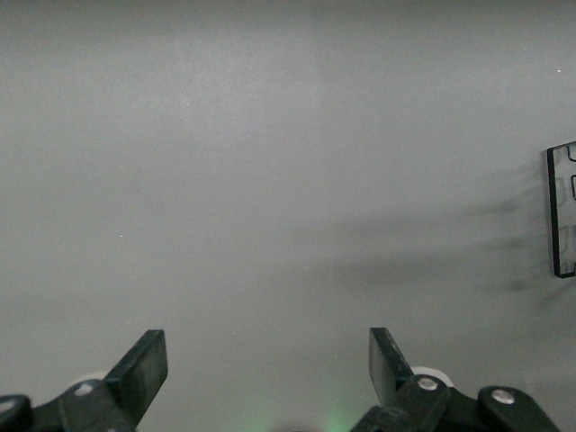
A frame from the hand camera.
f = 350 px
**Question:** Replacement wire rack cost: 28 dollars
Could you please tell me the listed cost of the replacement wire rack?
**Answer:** 28 dollars

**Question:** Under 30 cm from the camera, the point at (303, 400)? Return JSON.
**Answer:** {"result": false}

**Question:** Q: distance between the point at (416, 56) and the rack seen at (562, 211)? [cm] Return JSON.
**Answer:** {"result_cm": 36}

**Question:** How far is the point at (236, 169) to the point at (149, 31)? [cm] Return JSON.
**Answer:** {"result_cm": 24}

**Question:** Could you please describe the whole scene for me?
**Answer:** A plain grey surface fills most of the view, with soft shadows across its right side. Two dark gripper fingers reach in from the bottom corners, and a faint green glow shows between them. At the right edge, part of a black wire frame is visible.

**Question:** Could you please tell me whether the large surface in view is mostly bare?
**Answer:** Yes, mostly bare.

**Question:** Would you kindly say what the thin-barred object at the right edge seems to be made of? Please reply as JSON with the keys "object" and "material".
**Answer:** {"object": "thin-barred object at the right edge", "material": "metal wire, by the look of it"}

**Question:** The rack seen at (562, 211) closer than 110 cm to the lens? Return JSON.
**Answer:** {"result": true}

